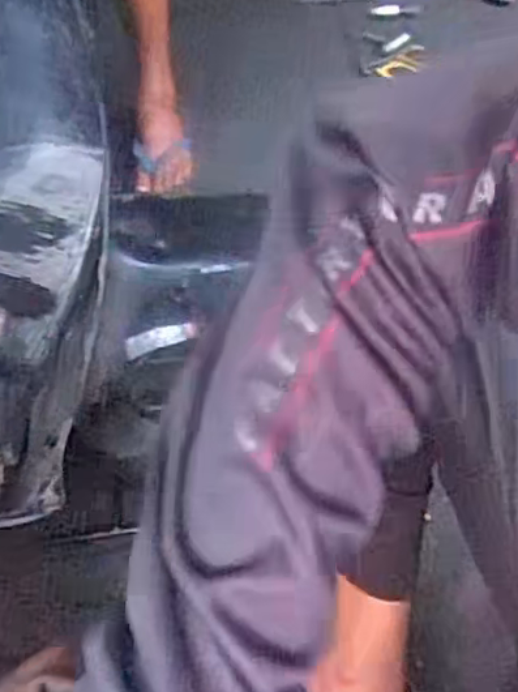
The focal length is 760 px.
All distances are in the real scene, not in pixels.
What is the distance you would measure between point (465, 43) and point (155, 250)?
1061 millimetres

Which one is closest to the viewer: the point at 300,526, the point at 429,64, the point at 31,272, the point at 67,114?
the point at 300,526

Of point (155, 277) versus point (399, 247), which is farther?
point (155, 277)

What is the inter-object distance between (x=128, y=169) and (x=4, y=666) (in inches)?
29.02

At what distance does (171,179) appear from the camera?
4.210ft

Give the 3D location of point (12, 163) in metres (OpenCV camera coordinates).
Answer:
(-0.290, -0.215, 0.914)

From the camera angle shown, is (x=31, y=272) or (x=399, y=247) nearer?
(x=399, y=247)

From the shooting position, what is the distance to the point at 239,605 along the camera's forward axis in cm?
25.3

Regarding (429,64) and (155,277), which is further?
(429,64)

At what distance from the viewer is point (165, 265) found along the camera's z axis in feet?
3.677

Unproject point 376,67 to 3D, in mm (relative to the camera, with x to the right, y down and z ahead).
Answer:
(236, -558, 1515)

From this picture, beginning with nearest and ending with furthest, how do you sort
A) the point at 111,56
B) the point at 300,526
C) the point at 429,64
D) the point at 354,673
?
the point at 300,526, the point at 354,673, the point at 111,56, the point at 429,64

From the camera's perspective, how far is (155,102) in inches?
54.25

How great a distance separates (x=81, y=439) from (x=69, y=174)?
0.315 m

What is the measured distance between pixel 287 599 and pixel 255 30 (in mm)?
1326

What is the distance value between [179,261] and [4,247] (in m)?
0.350

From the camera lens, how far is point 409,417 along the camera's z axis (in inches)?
10.68

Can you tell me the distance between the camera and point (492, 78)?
1.859 metres

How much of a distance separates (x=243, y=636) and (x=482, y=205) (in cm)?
16.3

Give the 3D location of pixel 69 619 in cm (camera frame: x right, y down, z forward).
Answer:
(-20.2, 29.3, 82.9)

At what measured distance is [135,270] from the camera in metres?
1.109

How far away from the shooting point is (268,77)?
1.443m

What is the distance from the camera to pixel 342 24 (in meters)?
1.634
